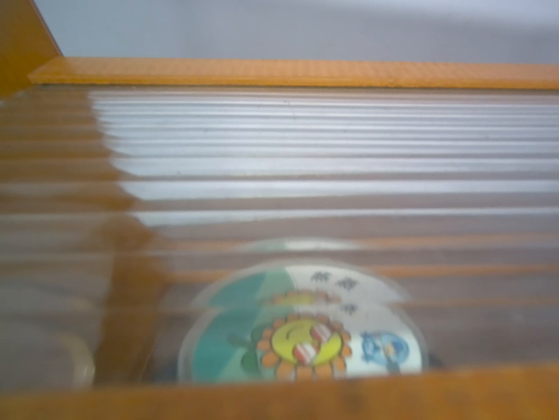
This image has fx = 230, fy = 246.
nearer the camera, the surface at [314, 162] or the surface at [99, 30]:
the surface at [314, 162]
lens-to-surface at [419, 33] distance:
239 mm
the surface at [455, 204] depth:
62 mm
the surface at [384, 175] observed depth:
70 mm
